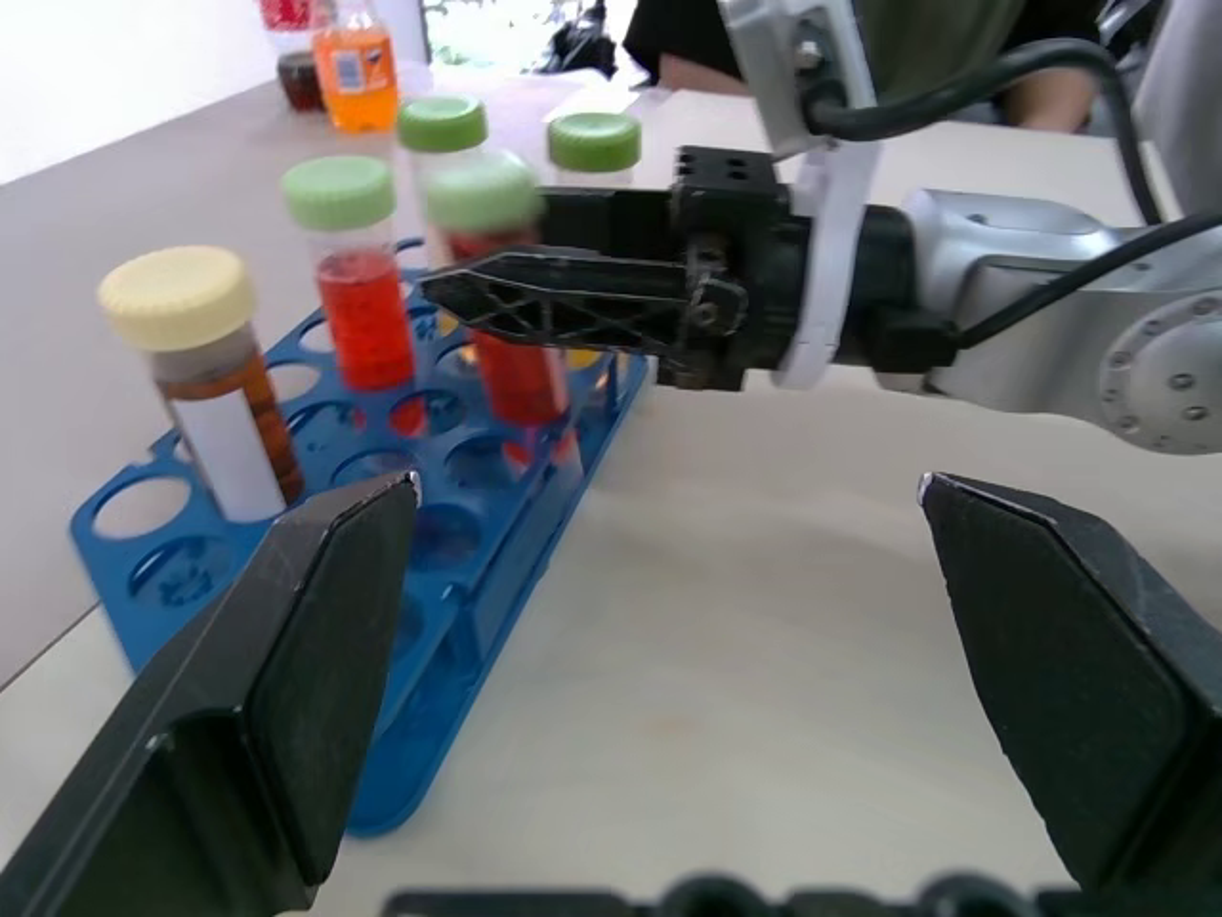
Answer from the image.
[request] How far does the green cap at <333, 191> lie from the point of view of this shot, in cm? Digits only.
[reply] 23.1
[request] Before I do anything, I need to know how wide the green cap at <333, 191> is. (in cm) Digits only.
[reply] 3.3
